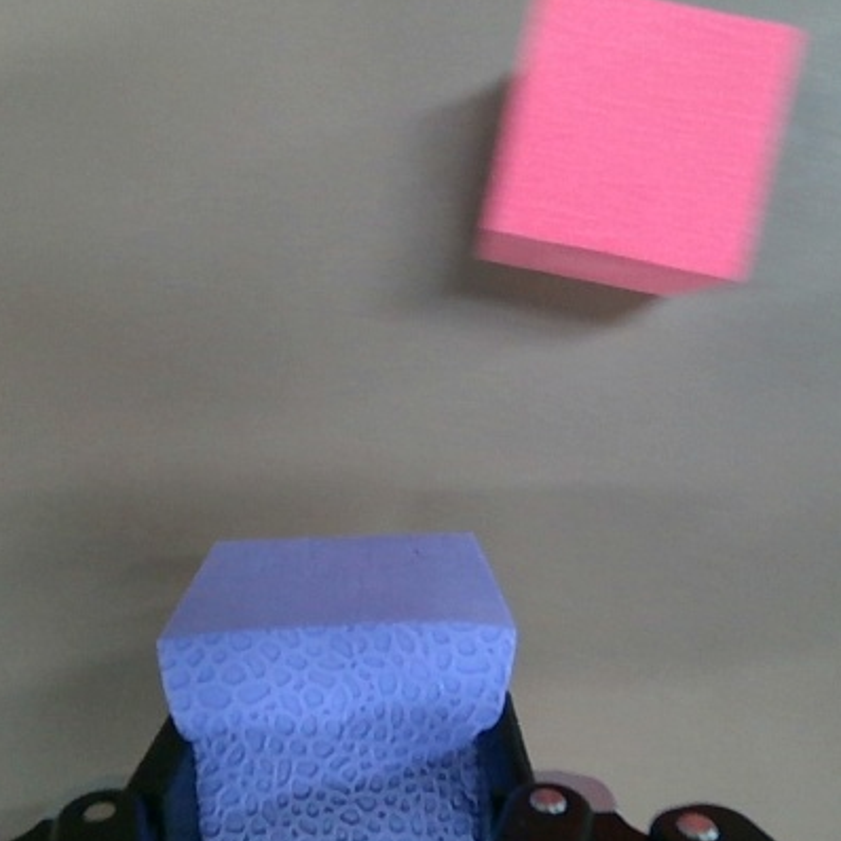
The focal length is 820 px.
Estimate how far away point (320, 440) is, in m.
0.262
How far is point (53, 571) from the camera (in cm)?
27.2
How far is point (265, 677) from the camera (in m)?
0.133
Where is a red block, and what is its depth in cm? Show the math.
Location: (649, 102)
Edges: (506, 112), (770, 173)
Apparent span = √((770 - 506)² + (173 - 112)²) = 271 px
Physical span ≈ 6.5 cm
Depth = focal length · physical span / apparent span = 820 · 6.5 / 271 = 19.7 cm
